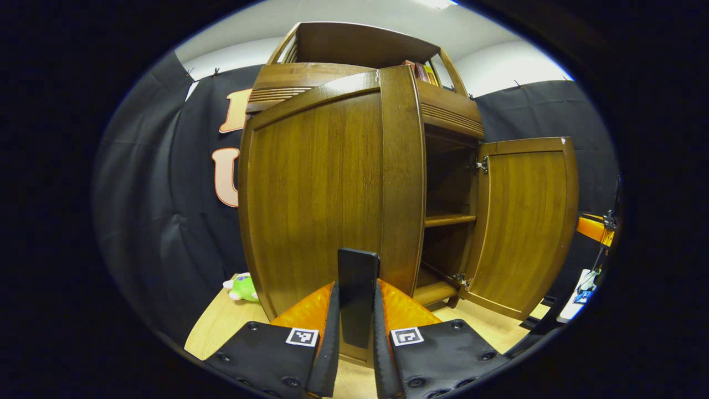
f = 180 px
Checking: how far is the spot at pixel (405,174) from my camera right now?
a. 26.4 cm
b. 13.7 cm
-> b
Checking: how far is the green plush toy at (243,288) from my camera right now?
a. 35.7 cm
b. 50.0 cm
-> b
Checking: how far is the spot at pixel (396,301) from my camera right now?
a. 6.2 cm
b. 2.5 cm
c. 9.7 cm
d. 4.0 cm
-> c
